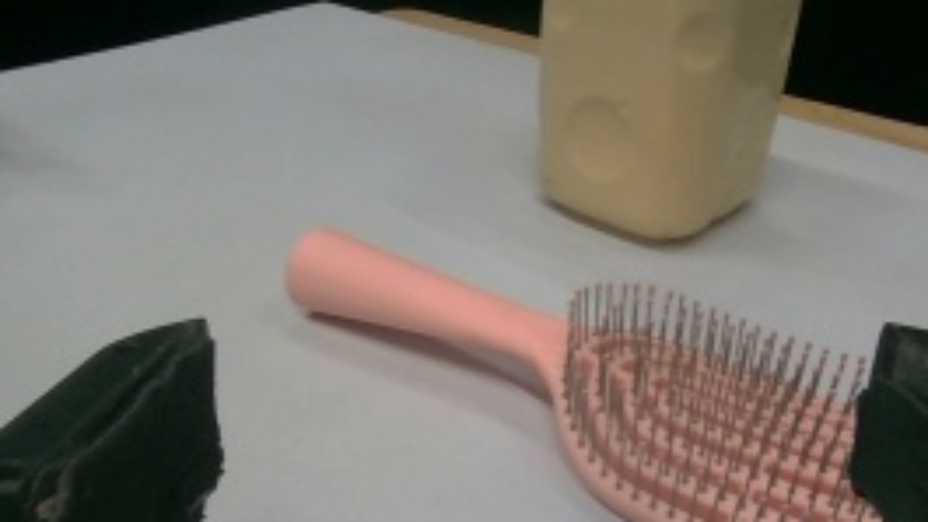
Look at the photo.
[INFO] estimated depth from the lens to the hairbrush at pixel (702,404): 202 mm
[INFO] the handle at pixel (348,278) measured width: 20 mm
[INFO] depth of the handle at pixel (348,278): 252 mm
